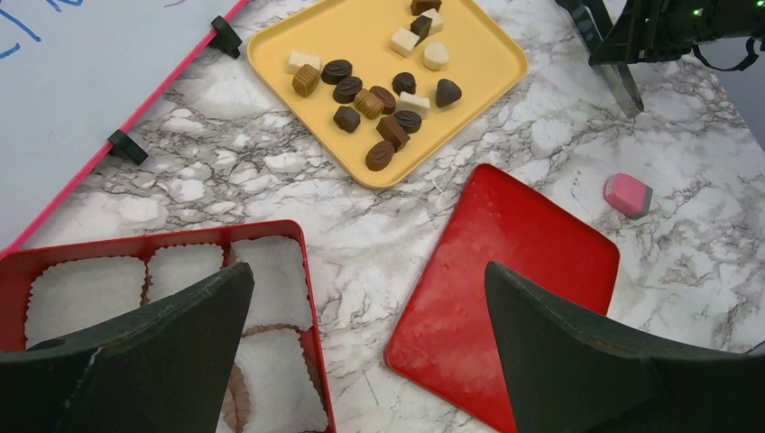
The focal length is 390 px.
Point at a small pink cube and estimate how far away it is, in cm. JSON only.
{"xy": [628, 193], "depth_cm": 47.6}
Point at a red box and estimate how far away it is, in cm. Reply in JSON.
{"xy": [23, 266], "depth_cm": 27.5}
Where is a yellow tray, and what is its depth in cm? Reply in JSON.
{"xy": [344, 29], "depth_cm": 46.0}
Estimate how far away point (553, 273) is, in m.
0.429
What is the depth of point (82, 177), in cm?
31.4
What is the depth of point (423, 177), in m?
0.428
